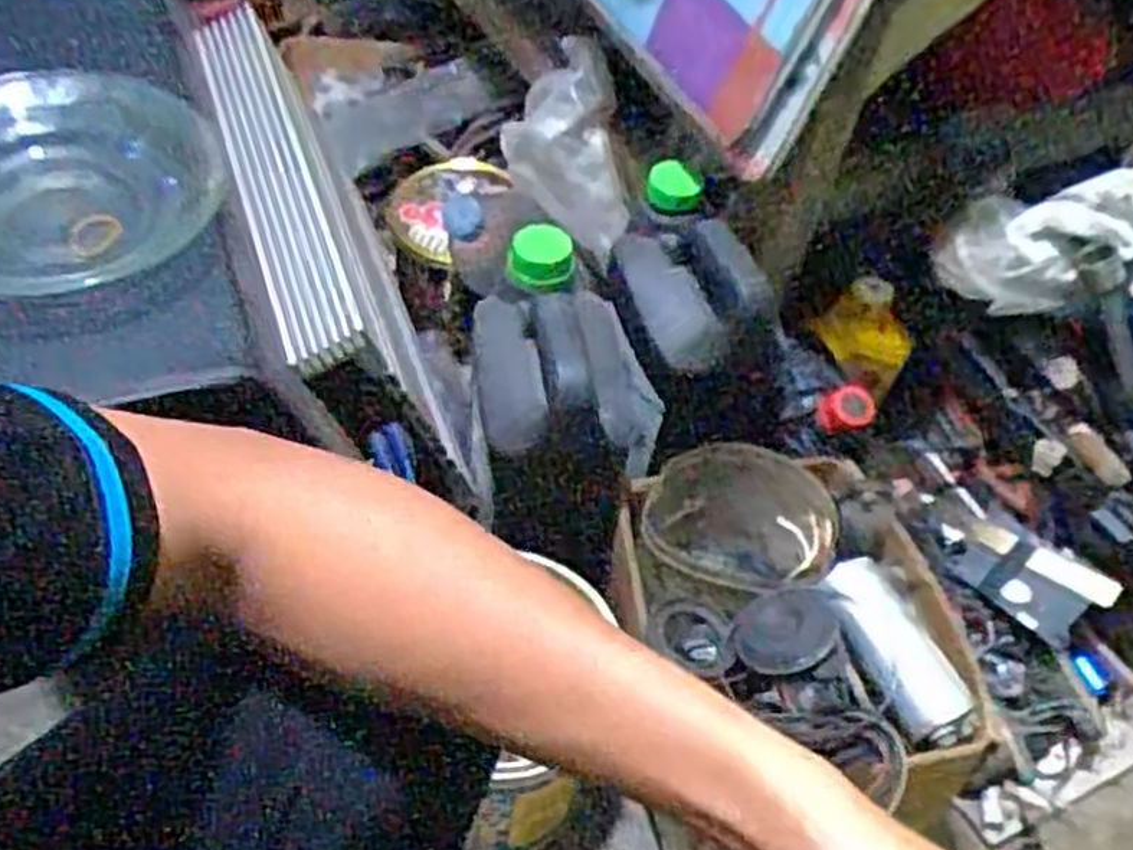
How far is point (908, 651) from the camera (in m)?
0.686
